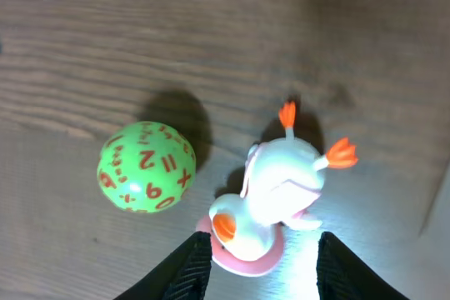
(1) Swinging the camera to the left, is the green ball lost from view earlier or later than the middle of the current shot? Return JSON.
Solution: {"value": "later"}
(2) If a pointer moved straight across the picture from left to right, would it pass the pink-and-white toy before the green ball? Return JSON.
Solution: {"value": "no"}
